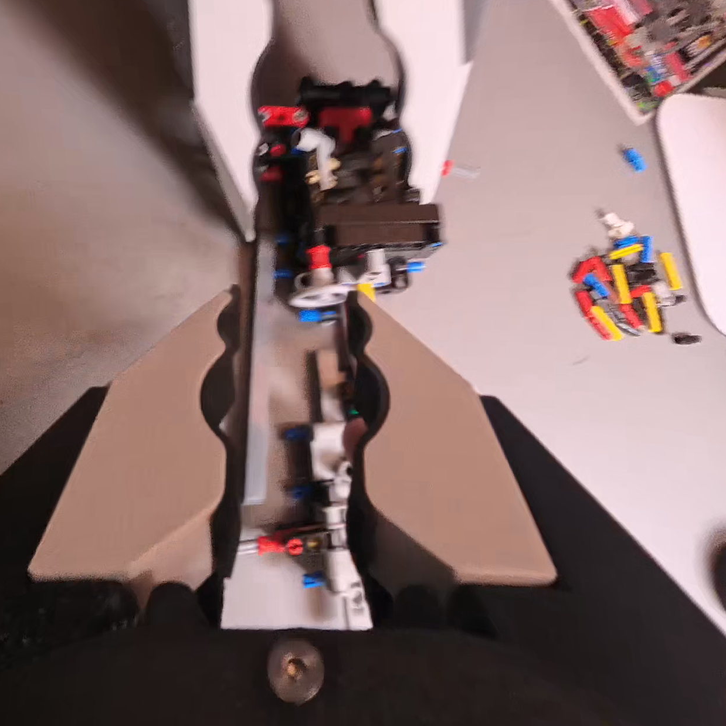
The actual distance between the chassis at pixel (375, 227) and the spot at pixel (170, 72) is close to 13.1 centimeters.
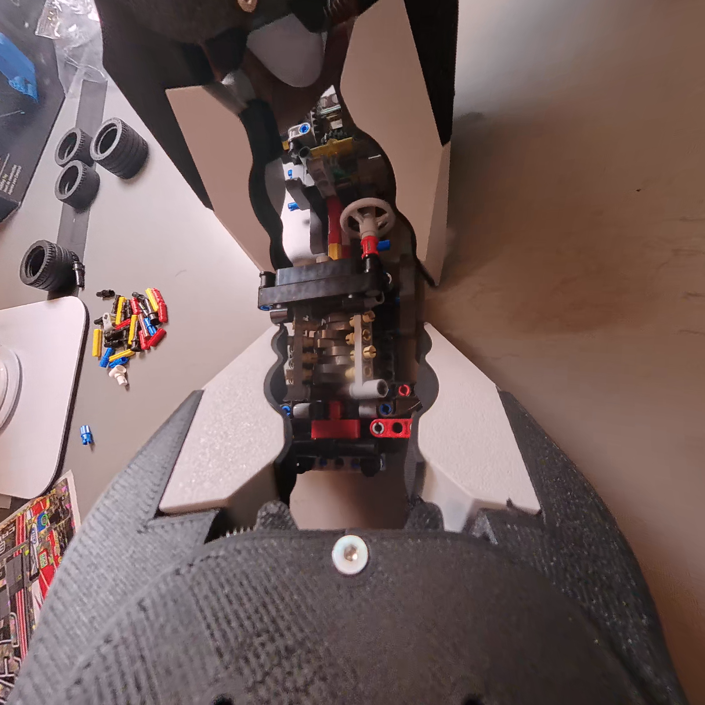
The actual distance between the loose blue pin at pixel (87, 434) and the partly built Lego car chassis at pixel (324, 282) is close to 23.3 centimeters.
